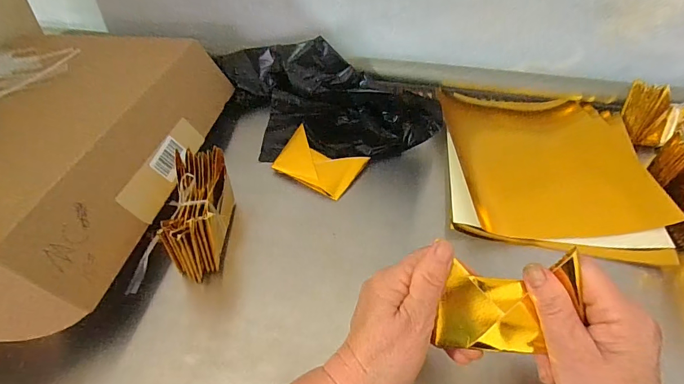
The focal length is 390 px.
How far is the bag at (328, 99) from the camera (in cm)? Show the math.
Edges: (214, 57), (441, 126)
Physical size ≈ 32.6 cm
Size in the image = √((441 - 214)² + (126 - 57)²) = 237 px
Distance from the camera = focal length · physical size / size in the image = 390 · 32.6 / 237 = 53.6 cm
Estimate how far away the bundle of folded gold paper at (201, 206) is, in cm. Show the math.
Edges: (216, 146), (186, 278)
Physical size ≈ 13.5 cm
Size in the image = √((216 - 186)² + (278 - 146)²) = 135 px
Distance from the camera = focal length · physical size / size in the image = 390 · 13.5 / 135 = 39.0 cm
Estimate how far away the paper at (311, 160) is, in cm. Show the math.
Edges: (285, 145), (354, 180)
Physical size ≈ 9.6 cm
Size in the image = √((354 - 285)² + (180 - 145)²) = 77 px
Distance from the camera = focal length · physical size / size in the image = 390 · 9.6 / 77 = 48.6 cm
